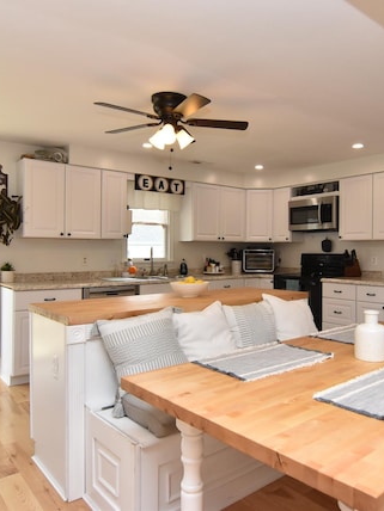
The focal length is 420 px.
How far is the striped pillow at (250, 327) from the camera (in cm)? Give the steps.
Edge pixels: (229, 326), (275, 320)
Physical span ≈ 26.5 cm
Span in pixels = √((275 - 229)² + (326 - 320)²) = 46 px
Distance from the camera = focal length · physical span / span in pixels = 420 · 26.5 / 46 = 242.0 cm
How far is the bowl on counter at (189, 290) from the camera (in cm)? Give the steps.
Edge pixels: (171, 289), (207, 289)
Physical span ≈ 23.7 cm
Span in pixels = 207 - 171 = 36 px
Distance from the camera = focal length · physical span / span in pixels = 420 · 23.7 / 36 = 276.5 cm
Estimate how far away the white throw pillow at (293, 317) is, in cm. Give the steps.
Edge pixels: (267, 293), (284, 340)
Physical span ≈ 30.8 cm
Span in pixels = √((284 - 267)² + (340 - 293)²) = 50 px
Distance from the camera = focal length · physical span / span in pixels = 420 · 30.8 / 50 = 258.7 cm
